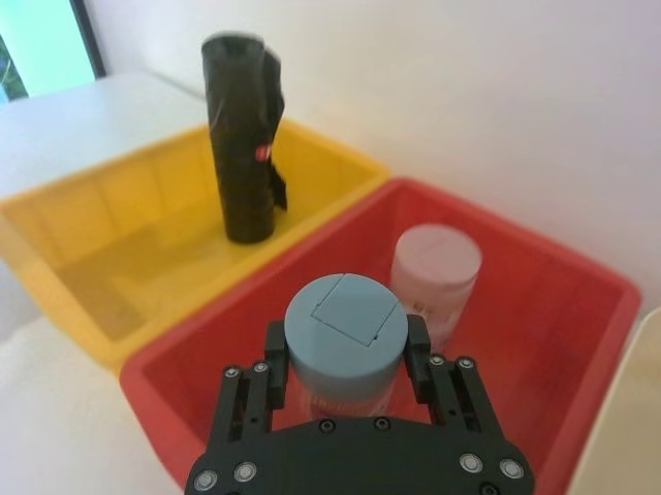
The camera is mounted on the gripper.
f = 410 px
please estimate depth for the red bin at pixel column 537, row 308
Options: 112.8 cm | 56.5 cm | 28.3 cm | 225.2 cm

28.3 cm

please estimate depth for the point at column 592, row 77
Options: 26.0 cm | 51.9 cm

26.0 cm

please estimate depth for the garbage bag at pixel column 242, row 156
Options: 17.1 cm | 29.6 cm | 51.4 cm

29.6 cm

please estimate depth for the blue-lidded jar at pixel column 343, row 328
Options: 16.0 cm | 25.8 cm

16.0 cm

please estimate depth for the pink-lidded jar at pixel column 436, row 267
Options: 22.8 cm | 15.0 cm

22.8 cm

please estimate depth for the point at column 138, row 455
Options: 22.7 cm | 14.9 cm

22.7 cm

